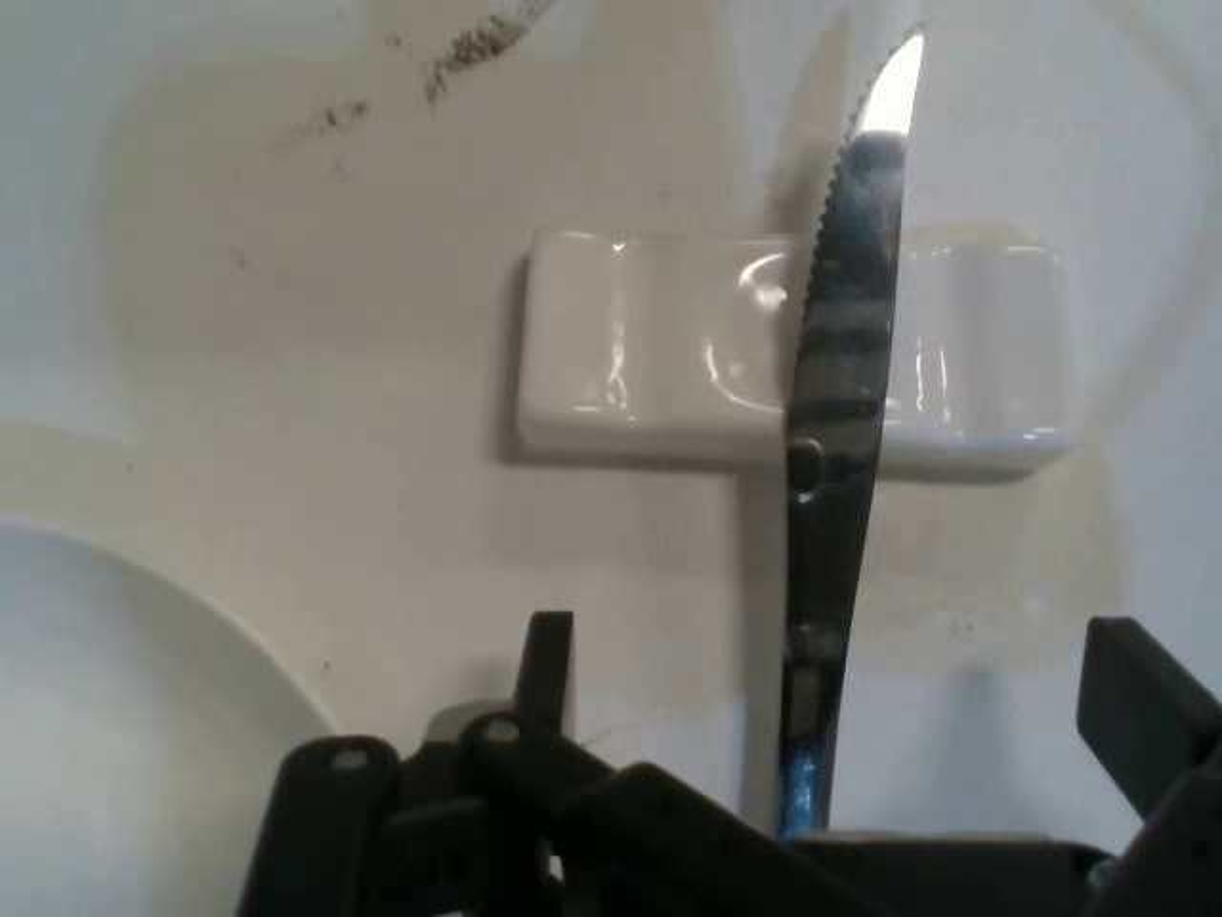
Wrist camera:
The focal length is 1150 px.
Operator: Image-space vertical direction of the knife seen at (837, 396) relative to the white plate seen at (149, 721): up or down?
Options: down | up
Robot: up
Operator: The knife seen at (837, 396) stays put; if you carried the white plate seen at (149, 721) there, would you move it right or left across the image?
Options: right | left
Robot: right
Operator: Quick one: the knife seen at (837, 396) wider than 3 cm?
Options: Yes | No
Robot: No
